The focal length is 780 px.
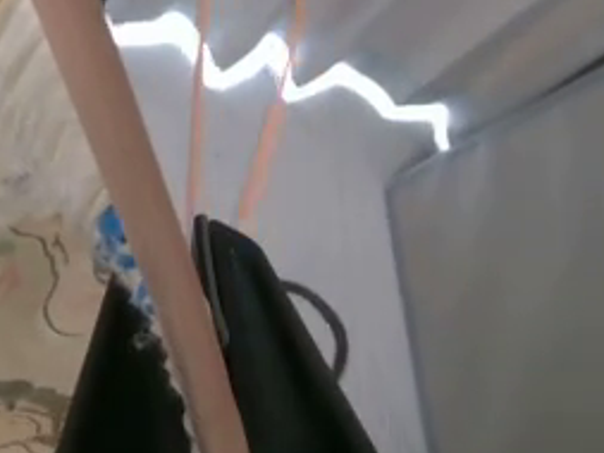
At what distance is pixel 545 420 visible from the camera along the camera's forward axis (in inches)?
49.08

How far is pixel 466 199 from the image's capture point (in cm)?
144.0

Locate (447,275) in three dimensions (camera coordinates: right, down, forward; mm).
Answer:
(242, 86, 1435)

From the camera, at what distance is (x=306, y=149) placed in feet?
4.811

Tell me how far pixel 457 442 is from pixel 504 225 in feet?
1.207

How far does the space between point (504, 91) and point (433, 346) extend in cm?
44.7

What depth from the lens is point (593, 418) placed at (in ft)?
3.920

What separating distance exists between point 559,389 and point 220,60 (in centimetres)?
72.2

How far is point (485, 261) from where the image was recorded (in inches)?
54.55

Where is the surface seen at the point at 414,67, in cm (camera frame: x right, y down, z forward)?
(17.2, -25.7, 134.4)

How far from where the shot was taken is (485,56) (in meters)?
1.334

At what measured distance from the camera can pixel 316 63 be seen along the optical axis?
131.1 centimetres

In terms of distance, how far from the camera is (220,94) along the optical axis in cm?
136.9

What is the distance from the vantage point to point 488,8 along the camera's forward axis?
121.0 centimetres

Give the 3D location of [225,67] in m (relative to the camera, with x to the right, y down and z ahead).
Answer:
(-0.130, -0.264, 1.303)
